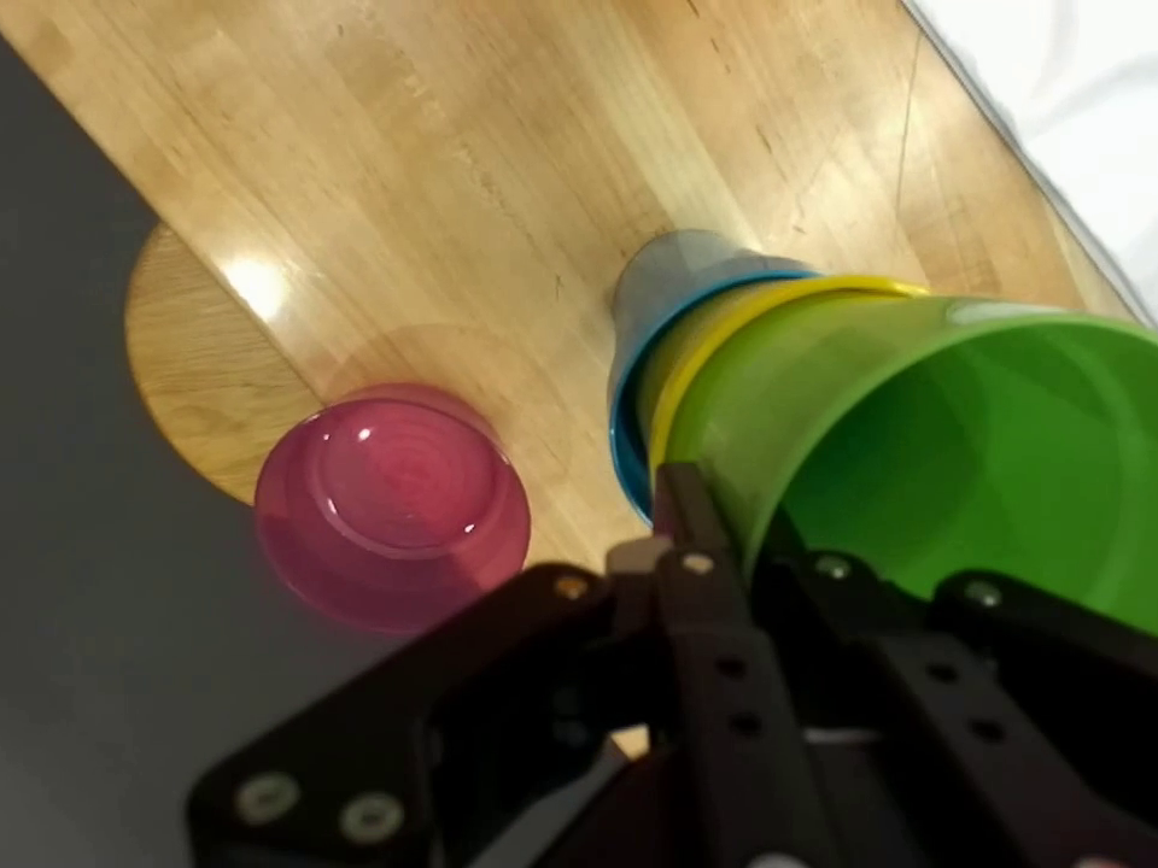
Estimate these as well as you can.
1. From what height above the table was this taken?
37.5 cm
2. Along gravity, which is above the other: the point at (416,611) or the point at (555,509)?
The point at (416,611)
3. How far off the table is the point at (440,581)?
2.5 cm
